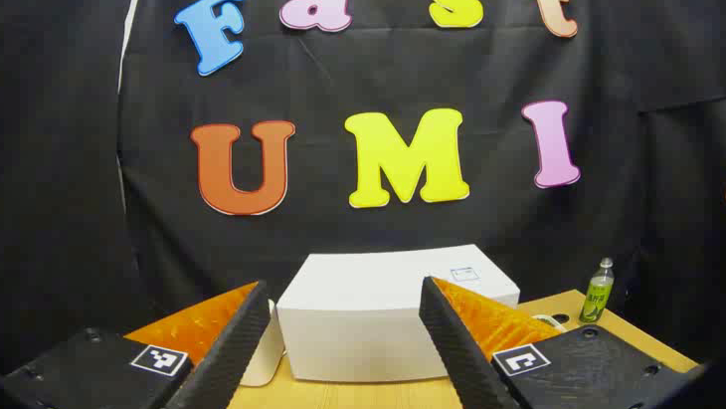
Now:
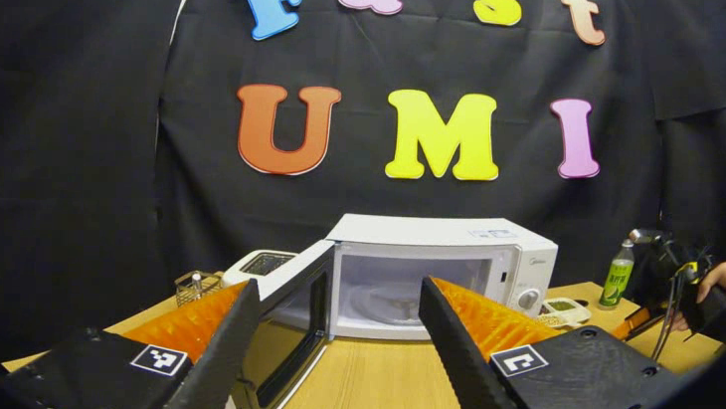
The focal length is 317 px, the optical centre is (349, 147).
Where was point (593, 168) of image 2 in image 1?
[572, 174]
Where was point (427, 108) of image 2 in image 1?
[387, 131]
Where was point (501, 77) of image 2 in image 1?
[466, 85]
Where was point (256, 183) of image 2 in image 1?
[223, 226]
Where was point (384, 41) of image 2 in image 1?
[335, 61]
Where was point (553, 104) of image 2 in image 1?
[525, 110]
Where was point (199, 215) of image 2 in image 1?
[177, 258]
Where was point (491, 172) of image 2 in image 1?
[462, 191]
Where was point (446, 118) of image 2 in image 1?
[408, 139]
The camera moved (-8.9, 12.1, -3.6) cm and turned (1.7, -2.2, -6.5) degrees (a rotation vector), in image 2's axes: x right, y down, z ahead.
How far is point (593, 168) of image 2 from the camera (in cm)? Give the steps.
In image 1: (572, 174)
Lens distortion: too large to triangulate
Depth by eye ≈ 80.9 cm
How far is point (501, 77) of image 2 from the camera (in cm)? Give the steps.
In image 1: (466, 85)
Lens distortion: too large to triangulate
Depth by eye ≈ 90.6 cm
